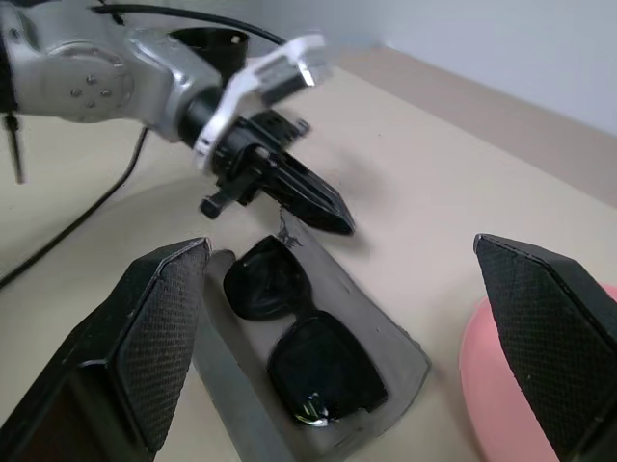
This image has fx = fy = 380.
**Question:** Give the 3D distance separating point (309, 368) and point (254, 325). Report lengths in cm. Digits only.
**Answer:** 5.3

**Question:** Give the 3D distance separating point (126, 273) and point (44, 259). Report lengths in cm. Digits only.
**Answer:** 28.4

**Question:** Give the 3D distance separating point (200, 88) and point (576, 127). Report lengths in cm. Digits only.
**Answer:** 55.3

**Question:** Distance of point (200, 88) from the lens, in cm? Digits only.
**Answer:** 26.5

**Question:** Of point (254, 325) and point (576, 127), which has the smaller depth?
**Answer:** point (254, 325)

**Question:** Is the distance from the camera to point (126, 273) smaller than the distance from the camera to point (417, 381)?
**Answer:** Yes.

